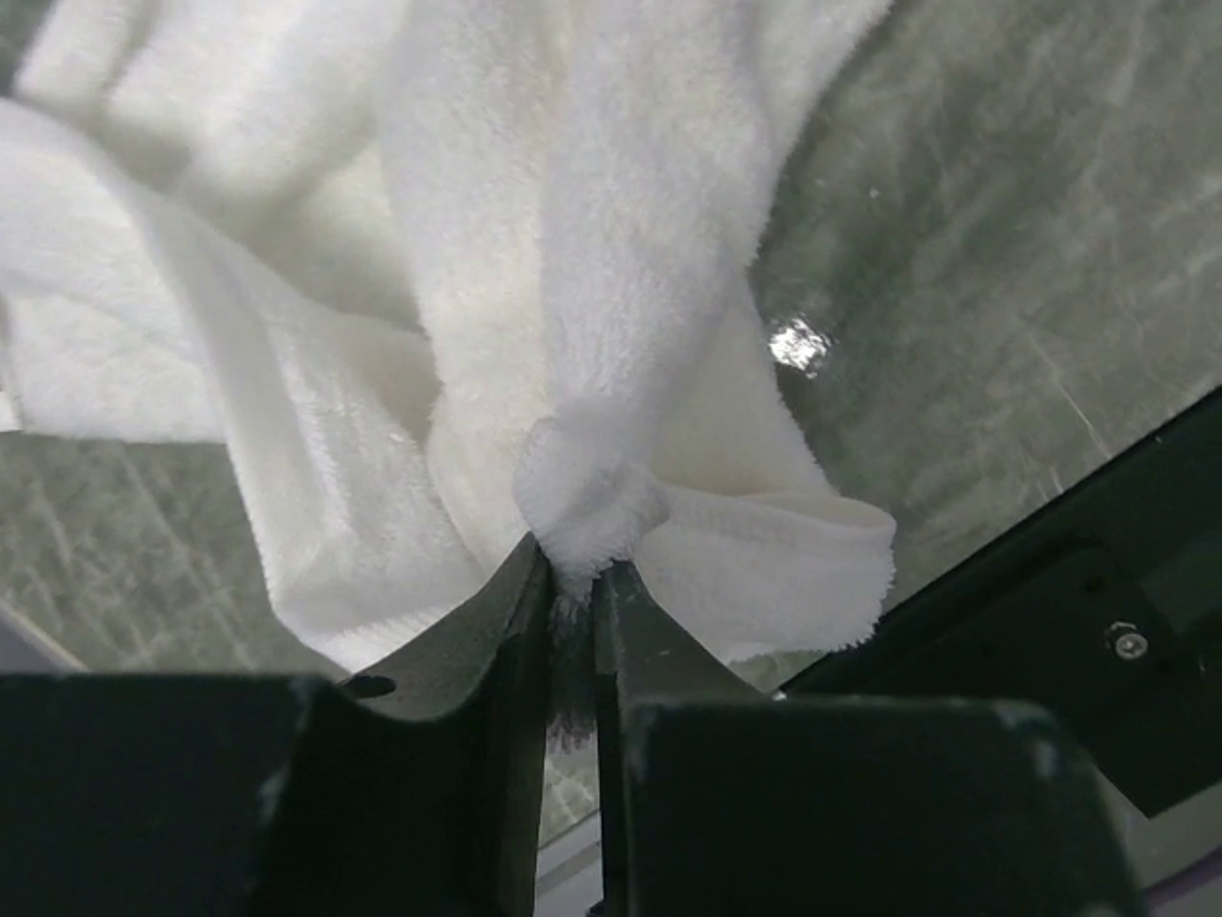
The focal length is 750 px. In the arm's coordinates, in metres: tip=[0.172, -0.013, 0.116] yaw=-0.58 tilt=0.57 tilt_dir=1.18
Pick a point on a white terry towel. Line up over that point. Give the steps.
White terry towel: pixel (499, 344)
Going straight down, the gripper lands at: (578, 552)
Error right in the picture: about -0.029 m
Error up in the picture: about 0.031 m
Picture right, in the arm's axes = (cos(yaw), sin(yaw)) = (cos(-0.58), sin(-0.58)) = (0.836, -0.548)
Picture up, in the arm's axes = (-sin(yaw), cos(yaw)) = (0.548, 0.836)
Move = error right * picture right + error up * picture up = -0.029 * (0.836, -0.548) + 0.031 * (0.548, 0.836) = (-0.007, 0.042) m
Goal = tip + move = (0.172, -0.013) + (-0.007, 0.042) = (0.165, 0.029) m
Distance to move = sqrt((-0.007)^2 + 0.042^2) = 0.043 m
Lined up to begin with (within 0.02 m)? 0.043 >= 0.02, so no
